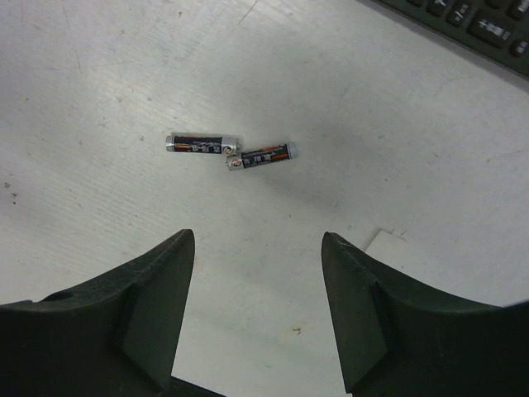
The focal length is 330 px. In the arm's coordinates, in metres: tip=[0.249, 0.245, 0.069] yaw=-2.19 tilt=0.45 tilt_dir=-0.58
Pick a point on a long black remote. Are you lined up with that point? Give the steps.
Long black remote: pixel (463, 20)
Where the gripper would land: (259, 184)
Error right in the image ~ 0.097 m
Error up in the image ~ 0.093 m
Image right, in the arm's axes = (cos(yaw), sin(yaw)) = (cos(-2.19), sin(-2.19)) = (-0.580, -0.814)
Image up, in the arm's axes = (-sin(yaw), cos(yaw)) = (0.814, -0.580)
Move = error right * image right + error up * image up = 0.097 * (-0.580, -0.814) + 0.093 * (0.814, -0.580) = (0.019, -0.133) m
New position = tip + move = (0.249, 0.245) + (0.019, -0.133) = (0.268, 0.112) m
Distance to move = sqrt(0.019**2 + (-0.133)**2) = 0.134 m
Lined up (within 0.02 m)? 0.134 >= 0.02, so no
